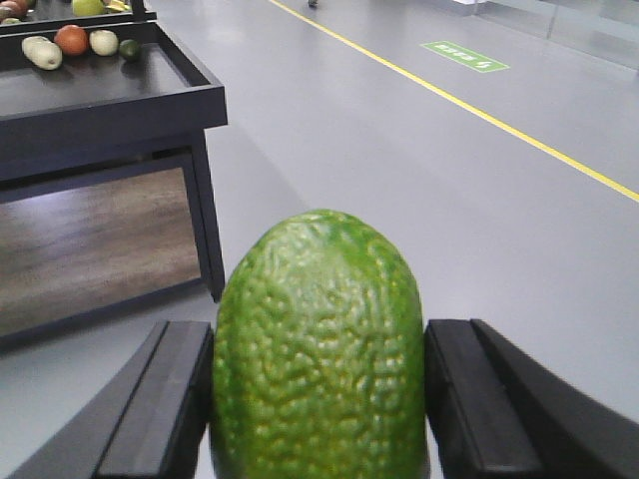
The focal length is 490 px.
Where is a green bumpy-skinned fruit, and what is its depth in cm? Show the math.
Position in the image: (318, 353)
Endpoints: (215, 344), (422, 344)
Span in the image = 422 - 215 = 207 px
Physical span: about 4.6 cm
Depth = focal length * physical span / span in the image = 490 * 4.6 / 207 = 10.9 cm
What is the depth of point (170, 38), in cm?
150.6
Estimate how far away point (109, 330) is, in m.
1.539
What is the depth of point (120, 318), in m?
1.582
